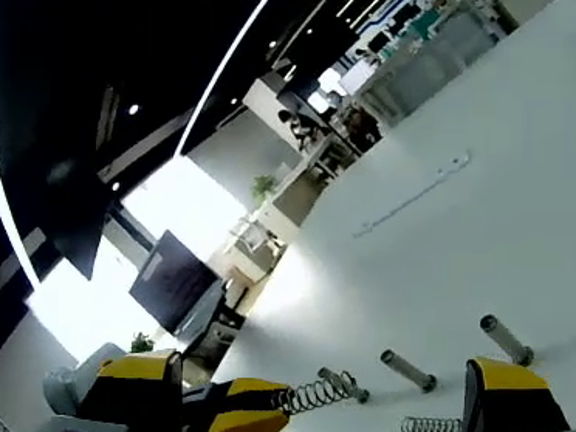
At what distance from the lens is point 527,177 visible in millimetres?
306

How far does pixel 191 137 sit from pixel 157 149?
1.889 ft

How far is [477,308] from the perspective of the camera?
0.835 ft

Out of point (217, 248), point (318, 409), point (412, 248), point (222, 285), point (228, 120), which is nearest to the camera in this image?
point (318, 409)

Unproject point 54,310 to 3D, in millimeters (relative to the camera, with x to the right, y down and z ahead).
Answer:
(-2908, 1188, 3198)

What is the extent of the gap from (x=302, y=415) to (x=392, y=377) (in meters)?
0.14

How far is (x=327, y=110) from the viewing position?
4002mm

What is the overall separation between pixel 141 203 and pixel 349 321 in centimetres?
435.8

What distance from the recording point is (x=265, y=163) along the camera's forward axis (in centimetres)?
503.7

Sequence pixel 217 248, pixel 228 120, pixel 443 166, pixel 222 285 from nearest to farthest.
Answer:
pixel 443 166 → pixel 222 285 → pixel 217 248 → pixel 228 120

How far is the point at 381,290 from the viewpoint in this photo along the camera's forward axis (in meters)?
0.43

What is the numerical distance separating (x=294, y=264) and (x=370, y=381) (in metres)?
0.62

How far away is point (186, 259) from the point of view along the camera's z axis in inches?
39.41

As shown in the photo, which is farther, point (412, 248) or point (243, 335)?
point (243, 335)

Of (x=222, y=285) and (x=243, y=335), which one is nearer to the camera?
(x=243, y=335)

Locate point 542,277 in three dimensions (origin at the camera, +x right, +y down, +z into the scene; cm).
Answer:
(20.7, 5.4, 20.6)

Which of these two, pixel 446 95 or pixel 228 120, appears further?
pixel 228 120

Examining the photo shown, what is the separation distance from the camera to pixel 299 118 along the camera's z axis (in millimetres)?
4134

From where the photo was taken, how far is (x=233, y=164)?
4873mm

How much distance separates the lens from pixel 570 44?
365 mm

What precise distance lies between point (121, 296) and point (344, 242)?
3.80 meters

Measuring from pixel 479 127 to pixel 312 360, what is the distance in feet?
1.61

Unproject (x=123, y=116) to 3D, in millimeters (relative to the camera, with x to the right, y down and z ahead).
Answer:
(-1684, -975, 2910)
